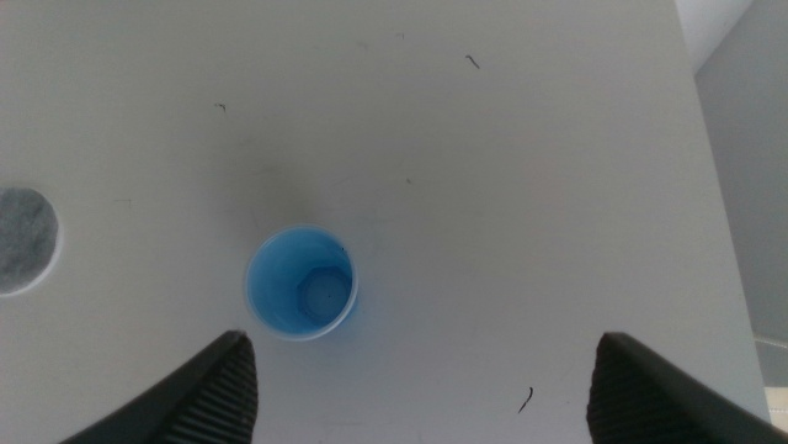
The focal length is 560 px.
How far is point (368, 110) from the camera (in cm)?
46.3
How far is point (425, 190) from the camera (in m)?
0.439
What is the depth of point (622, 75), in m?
0.449
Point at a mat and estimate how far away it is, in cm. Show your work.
Pixel: (22, 238)
Edges: (32, 189), (32, 287)
Size in pixels = 287 - 189 = 98 px
Physical size ≈ 7.9 cm
Depth = focal length * physical size / size in pixels = 560 * 7.9 / 98 = 45.1 cm
